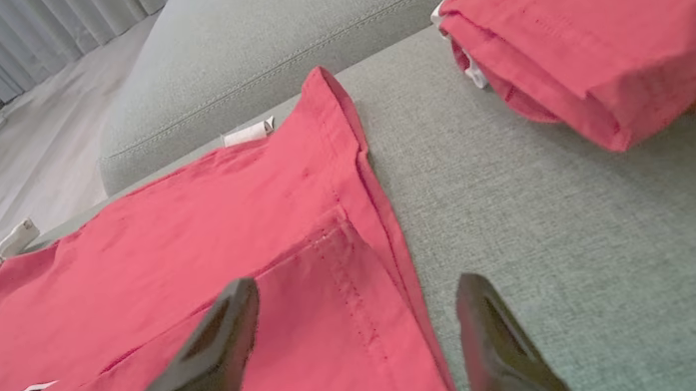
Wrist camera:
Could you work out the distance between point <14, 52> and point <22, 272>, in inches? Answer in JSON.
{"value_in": 159.8}
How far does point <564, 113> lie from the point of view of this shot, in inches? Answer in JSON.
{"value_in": 6.1}
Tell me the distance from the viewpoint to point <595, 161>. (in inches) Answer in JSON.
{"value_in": 6.7}
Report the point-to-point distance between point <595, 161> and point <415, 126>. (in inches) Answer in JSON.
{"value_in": 3.4}
